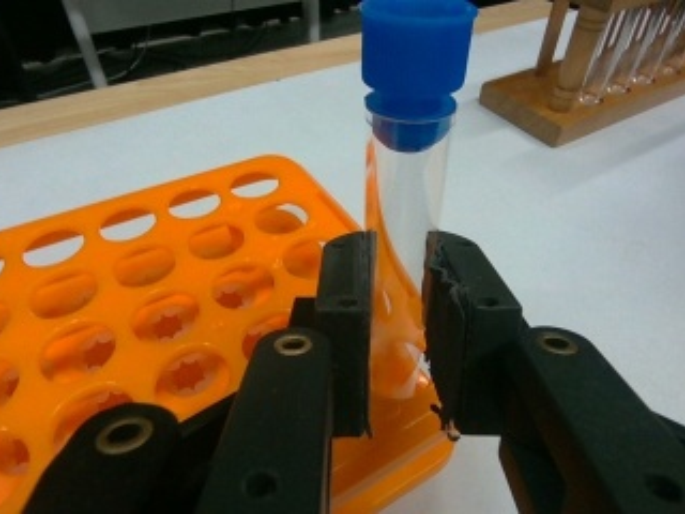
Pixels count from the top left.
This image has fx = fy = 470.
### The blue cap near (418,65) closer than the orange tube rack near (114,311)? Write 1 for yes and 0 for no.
1

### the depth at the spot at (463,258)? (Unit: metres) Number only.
0.089

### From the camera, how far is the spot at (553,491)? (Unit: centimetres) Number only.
6.3

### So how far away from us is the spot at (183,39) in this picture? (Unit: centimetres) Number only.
192.4

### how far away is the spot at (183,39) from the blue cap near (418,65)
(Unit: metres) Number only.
2.166

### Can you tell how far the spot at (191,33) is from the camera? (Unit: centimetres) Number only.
193.0

